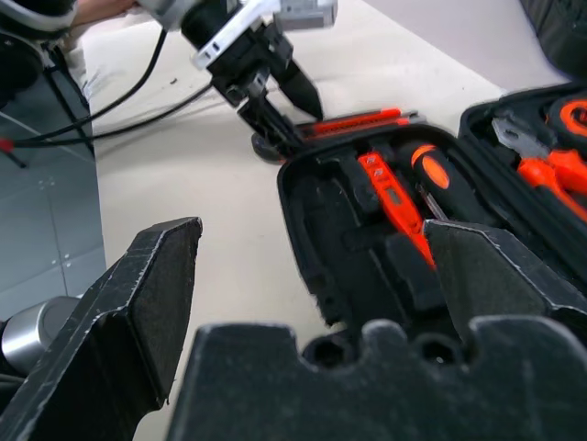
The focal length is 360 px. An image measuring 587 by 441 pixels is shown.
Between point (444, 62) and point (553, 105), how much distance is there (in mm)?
135

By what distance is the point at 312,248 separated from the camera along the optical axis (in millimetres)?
225

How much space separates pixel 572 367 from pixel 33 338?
40.6cm

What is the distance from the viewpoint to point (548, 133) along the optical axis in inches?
10.42

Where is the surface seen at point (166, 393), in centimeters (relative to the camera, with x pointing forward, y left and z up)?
(6.9, 2.4, -3.3)

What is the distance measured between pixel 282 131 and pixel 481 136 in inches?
6.02

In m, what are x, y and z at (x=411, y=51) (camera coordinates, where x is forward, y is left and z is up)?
(0.404, -0.134, 0.187)

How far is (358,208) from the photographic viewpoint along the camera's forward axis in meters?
0.252

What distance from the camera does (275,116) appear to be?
0.277 metres

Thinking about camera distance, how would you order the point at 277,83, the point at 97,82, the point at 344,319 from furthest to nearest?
the point at 97,82 → the point at 277,83 → the point at 344,319

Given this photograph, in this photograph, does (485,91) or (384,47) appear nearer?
(485,91)

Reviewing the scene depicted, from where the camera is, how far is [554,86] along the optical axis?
0.293 metres

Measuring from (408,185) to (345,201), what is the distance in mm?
46

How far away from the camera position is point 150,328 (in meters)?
0.064

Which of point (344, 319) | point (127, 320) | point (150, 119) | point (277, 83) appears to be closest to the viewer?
point (127, 320)

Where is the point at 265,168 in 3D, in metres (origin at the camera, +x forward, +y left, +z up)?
(0.304, 0.021, 0.042)

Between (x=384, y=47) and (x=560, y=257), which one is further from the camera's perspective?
(x=384, y=47)

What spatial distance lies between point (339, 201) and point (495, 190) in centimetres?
10.2

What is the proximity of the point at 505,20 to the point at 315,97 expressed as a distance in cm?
29.5

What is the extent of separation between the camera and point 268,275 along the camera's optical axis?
238 millimetres

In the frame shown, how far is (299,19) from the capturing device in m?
0.248

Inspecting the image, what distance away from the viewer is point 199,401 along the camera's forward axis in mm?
41

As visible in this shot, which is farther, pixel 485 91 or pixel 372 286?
pixel 485 91
